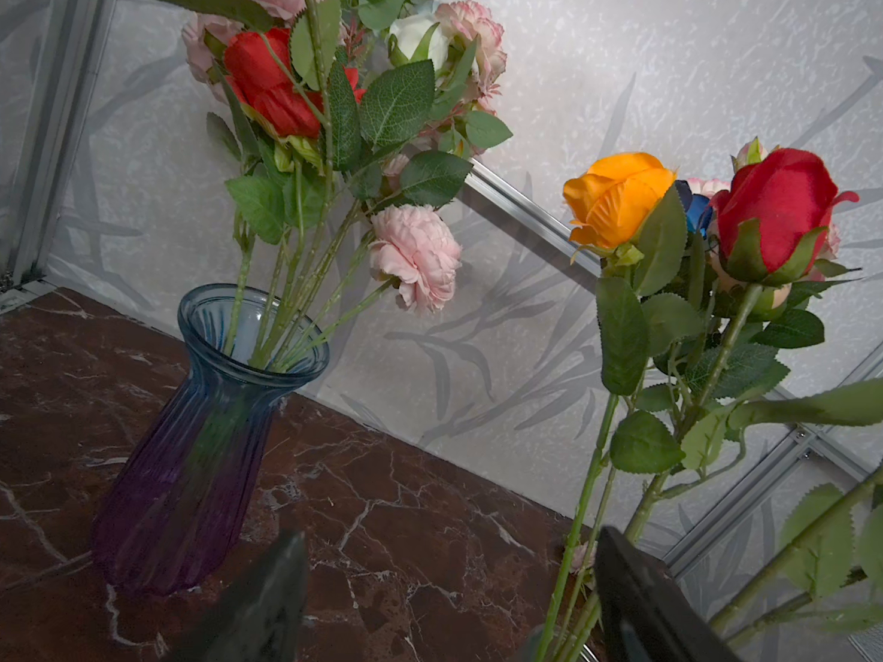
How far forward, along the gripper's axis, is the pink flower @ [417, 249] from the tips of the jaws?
205mm.

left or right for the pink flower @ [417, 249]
Left.

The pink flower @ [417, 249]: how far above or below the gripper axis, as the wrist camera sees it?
Up 5mm.

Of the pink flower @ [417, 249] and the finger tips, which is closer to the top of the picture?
The pink flower @ [417, 249].

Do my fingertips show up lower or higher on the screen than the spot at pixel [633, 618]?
Higher.

